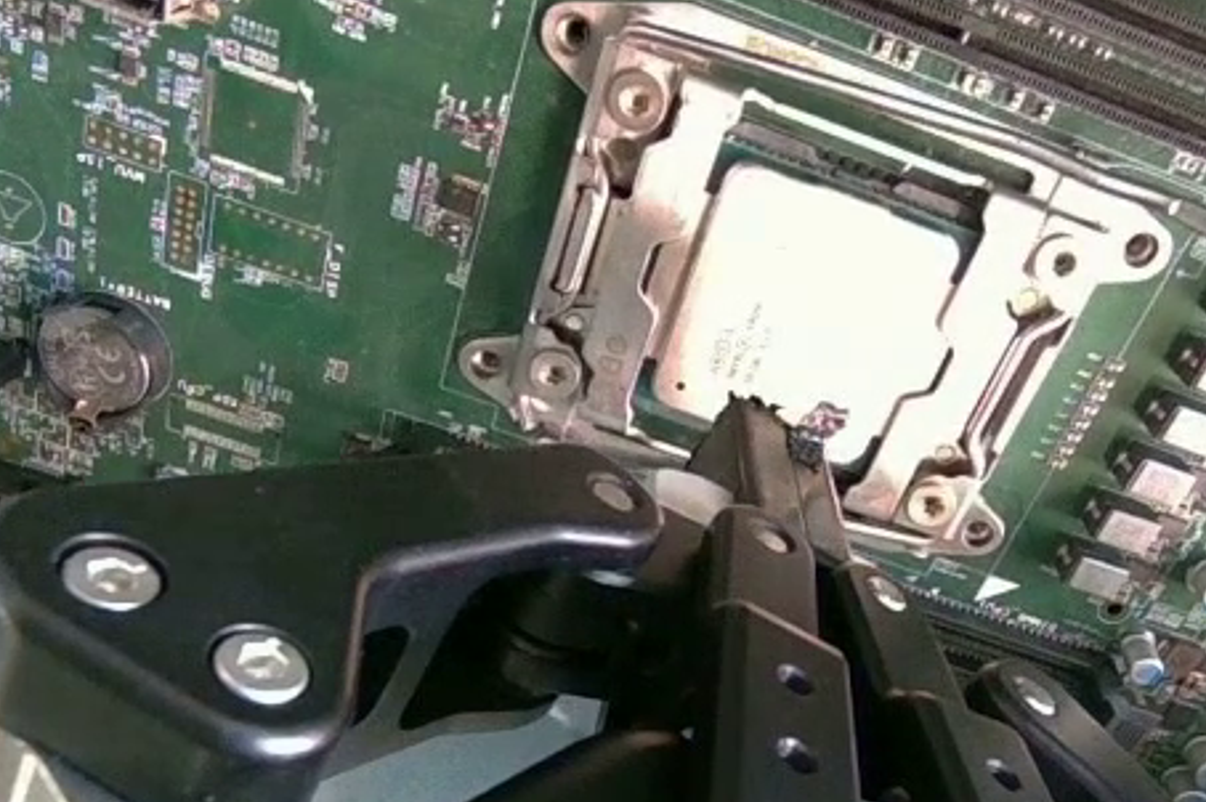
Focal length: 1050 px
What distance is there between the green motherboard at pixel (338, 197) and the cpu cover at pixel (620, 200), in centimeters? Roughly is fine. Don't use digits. Five centimetres.
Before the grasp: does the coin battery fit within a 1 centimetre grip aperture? No.
